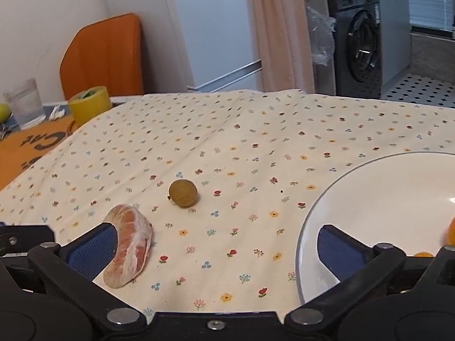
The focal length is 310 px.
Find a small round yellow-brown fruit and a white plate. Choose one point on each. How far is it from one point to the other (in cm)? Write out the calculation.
Small round yellow-brown fruit: pixel (182, 191), depth ≈ 28.8 cm
White plate: pixel (403, 199), depth ≈ 21.6 cm
Offset in the image plane ≈ 18.1 cm
Depth offset = 28.8 - 21.6 = 7.2 cm
Straight-line distance = √(offset in the image plane² + depth offset²) = √(18.1² + 7.2²) = 19.5 cm
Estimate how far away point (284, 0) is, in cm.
109.7
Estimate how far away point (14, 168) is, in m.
0.46
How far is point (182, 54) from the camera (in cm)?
100.6
